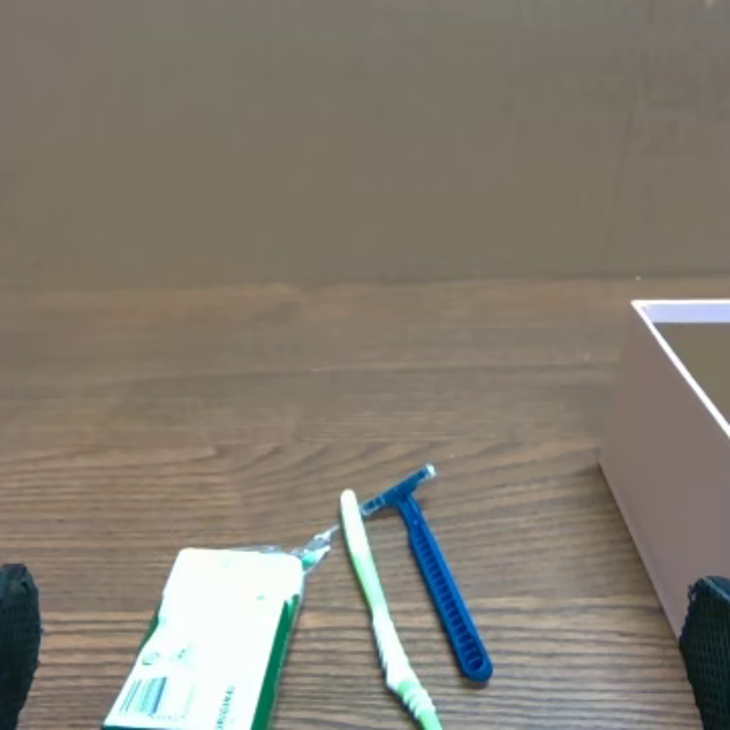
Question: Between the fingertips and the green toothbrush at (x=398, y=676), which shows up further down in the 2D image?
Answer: The green toothbrush at (x=398, y=676).

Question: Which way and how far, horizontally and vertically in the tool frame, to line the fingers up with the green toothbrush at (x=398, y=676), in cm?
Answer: Right 1.3 cm and down 15.0 cm.

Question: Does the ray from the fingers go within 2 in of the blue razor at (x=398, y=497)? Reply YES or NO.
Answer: NO.

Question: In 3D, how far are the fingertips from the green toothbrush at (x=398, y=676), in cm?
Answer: 18.4 cm.

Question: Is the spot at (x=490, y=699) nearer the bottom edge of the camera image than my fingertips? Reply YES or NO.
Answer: YES.

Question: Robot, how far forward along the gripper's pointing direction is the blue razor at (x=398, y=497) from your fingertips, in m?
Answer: 0.212 m.

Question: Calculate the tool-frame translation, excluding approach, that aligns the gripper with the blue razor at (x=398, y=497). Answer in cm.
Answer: Right 1.7 cm and down 14.3 cm.

